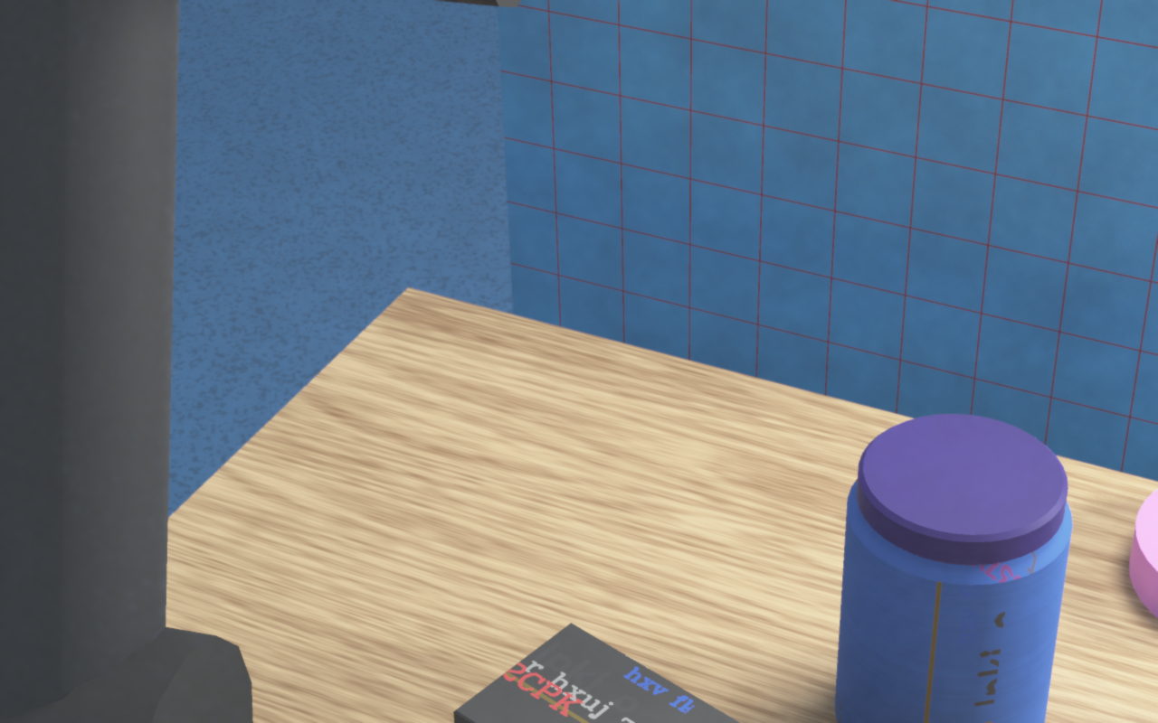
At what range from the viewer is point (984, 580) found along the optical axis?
31.00 inches

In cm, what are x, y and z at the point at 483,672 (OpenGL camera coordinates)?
(-4.2, -13.8, -92.0)

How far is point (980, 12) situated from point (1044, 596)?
15.45 inches

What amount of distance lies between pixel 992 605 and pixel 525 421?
34.3cm

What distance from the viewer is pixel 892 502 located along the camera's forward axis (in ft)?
2.62

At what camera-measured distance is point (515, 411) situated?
3.551 ft

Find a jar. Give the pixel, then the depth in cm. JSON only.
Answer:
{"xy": [952, 575], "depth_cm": 78.9}

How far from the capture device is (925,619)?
0.80 m

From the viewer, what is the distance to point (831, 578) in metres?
0.97

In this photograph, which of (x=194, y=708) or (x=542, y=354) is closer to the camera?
(x=194, y=708)

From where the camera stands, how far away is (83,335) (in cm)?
60.5

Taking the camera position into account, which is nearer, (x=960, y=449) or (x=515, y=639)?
(x=960, y=449)

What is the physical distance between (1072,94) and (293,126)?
2020 millimetres

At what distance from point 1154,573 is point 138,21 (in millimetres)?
547

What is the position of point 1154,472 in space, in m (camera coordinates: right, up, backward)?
(0.329, -0.063, -1.186)

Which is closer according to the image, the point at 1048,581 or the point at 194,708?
the point at 194,708

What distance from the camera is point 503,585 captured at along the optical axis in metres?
0.97

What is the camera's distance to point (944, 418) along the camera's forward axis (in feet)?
2.76
